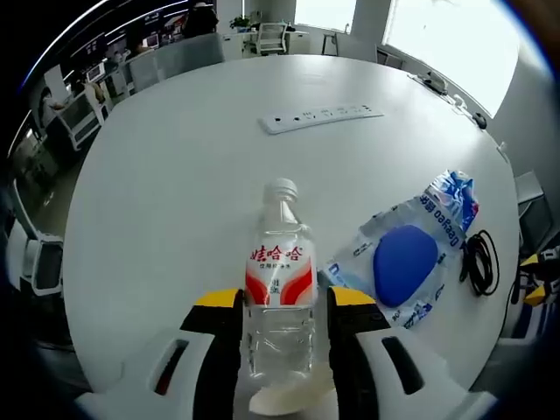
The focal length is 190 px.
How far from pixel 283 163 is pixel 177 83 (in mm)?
554

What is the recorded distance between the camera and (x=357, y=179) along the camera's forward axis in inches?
9.11

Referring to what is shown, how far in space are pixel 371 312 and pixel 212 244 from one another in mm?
157

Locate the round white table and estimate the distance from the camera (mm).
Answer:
(175,175), 220 mm

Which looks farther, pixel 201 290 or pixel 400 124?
pixel 400 124

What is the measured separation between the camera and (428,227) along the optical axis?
188 millimetres

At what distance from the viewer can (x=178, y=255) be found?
0.541ft

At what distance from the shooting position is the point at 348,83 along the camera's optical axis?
450mm

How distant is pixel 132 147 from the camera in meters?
0.257

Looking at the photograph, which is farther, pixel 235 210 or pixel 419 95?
pixel 419 95

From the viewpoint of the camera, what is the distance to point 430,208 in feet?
0.646

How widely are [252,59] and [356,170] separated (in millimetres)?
680

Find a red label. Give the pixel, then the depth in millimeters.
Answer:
(280, 289), 107 millimeters

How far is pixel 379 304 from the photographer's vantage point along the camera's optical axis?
0.469 ft

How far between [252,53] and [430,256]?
3.358m

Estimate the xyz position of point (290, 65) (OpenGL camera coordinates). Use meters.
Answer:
(0.016, 0.518, -0.520)

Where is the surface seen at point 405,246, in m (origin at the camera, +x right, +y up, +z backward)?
(0.132, -0.041, -0.170)

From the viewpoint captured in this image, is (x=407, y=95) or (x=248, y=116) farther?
(x=407, y=95)

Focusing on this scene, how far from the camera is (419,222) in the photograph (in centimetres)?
19.1
